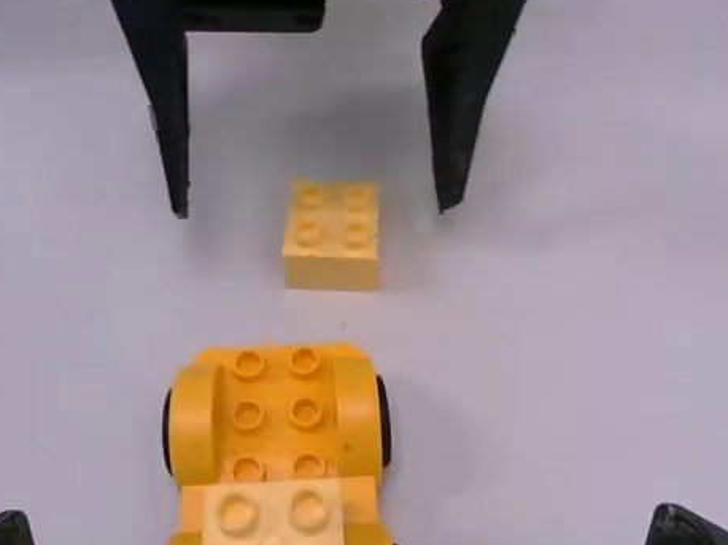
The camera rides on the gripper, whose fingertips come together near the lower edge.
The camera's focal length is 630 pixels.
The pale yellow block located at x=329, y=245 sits 13 centimeters from the gripper's fingertips.
